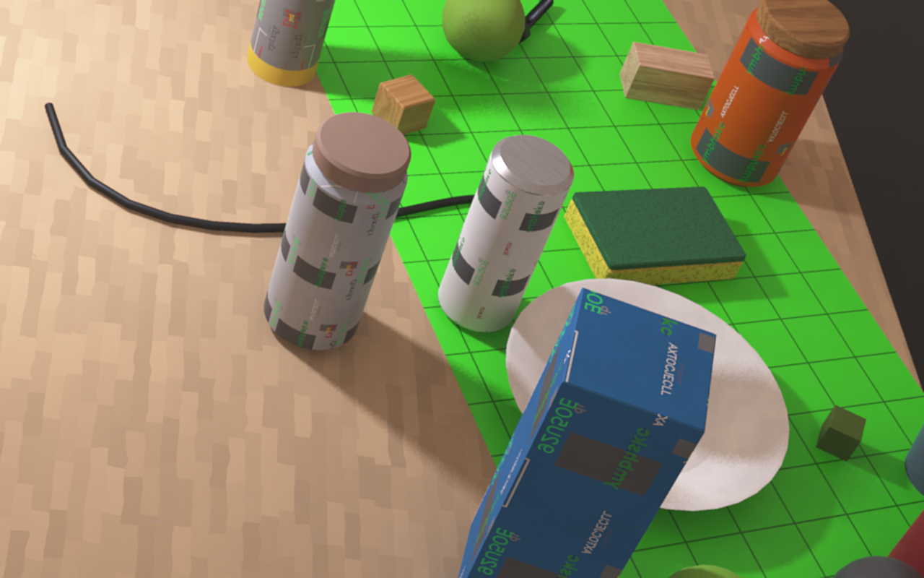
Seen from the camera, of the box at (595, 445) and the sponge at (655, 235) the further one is the sponge.
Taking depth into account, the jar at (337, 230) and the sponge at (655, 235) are 11.6 inches apart.
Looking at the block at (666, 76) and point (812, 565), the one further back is the block at (666, 76).
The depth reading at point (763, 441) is 42.7 inches.
